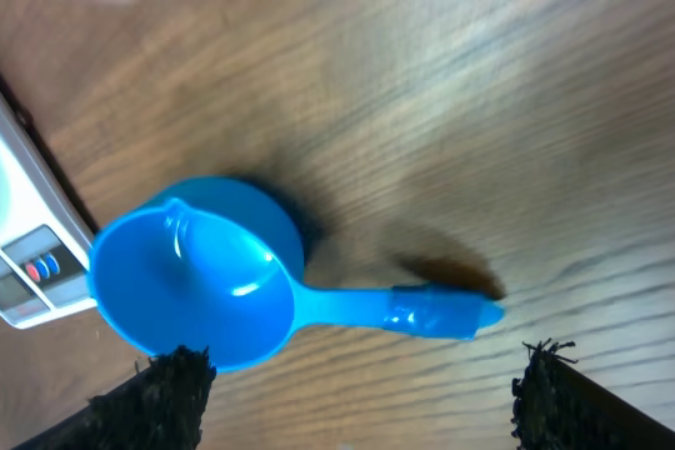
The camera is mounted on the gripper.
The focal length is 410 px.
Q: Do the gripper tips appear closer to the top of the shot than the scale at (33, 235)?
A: no
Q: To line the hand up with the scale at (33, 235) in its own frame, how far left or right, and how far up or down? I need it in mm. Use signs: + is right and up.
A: -216, -42
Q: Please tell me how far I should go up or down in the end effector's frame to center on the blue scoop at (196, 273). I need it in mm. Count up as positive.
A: -44
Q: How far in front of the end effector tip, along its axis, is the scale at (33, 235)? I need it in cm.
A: 15.6
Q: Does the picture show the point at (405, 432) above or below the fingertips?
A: below
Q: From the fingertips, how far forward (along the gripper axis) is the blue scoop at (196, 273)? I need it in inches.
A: 4.5
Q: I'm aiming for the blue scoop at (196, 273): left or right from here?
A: left
